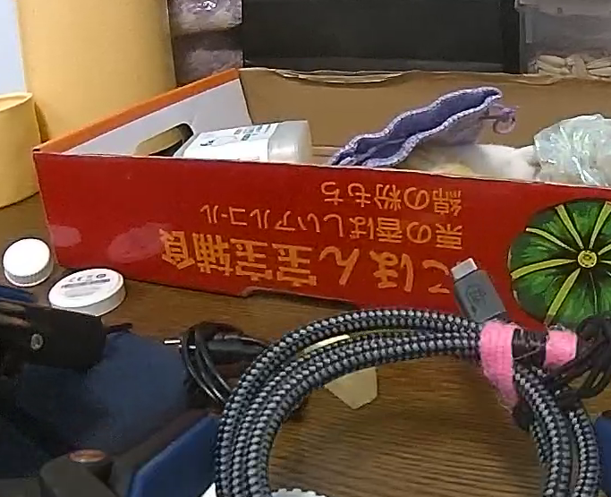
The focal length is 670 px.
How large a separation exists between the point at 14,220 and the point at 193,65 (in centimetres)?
27.4

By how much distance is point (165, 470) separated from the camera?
0.372ft

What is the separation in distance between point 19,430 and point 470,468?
5.61 inches

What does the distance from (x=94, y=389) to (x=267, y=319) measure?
0.337 feet

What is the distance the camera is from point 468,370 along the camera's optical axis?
9.78 inches

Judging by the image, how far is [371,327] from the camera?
15.6 cm

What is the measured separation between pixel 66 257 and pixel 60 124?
21.3 centimetres

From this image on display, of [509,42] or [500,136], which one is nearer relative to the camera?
[500,136]

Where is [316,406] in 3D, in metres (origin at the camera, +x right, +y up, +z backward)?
(0.003, -0.057, -0.238)

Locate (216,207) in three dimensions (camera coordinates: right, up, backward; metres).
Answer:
(-0.040, 0.018, -0.299)

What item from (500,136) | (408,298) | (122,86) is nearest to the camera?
(408,298)

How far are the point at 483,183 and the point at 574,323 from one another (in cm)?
6.8

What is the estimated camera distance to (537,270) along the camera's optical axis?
24.6cm

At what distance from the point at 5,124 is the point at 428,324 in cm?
43.3

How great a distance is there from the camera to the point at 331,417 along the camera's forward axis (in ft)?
0.761

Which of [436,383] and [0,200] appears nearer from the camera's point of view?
[436,383]

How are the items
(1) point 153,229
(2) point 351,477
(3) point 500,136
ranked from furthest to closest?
(3) point 500,136 → (1) point 153,229 → (2) point 351,477

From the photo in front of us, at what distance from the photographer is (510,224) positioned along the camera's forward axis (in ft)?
0.796

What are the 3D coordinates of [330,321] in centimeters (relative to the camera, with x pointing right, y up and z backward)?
(0.6, -1.7, -15.5)

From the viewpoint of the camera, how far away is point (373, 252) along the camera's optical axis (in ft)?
0.900

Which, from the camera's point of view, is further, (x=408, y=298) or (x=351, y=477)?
(x=408, y=298)

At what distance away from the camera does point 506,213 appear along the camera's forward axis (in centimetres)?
24.1

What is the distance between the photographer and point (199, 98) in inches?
18.83
